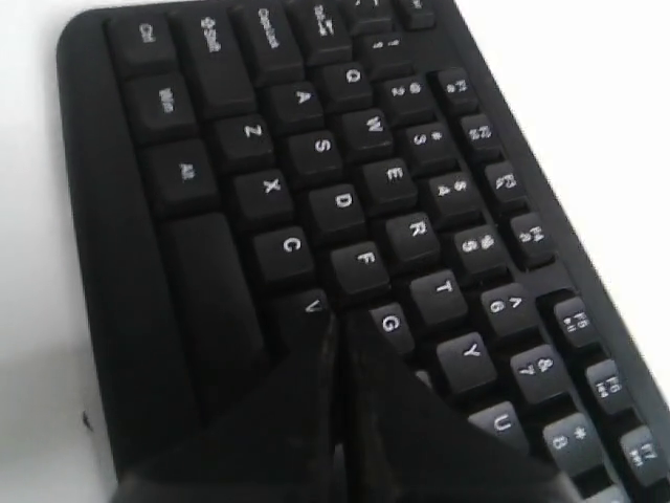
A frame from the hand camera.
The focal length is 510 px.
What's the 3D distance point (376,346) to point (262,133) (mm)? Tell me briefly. It's about 82 millimetres.
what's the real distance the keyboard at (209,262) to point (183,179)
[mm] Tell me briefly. Looks like 25 millimetres.
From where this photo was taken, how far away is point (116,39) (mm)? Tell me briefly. I'd estimate 158 millimetres.
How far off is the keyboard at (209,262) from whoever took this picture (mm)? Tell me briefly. I'd say 136 millimetres.
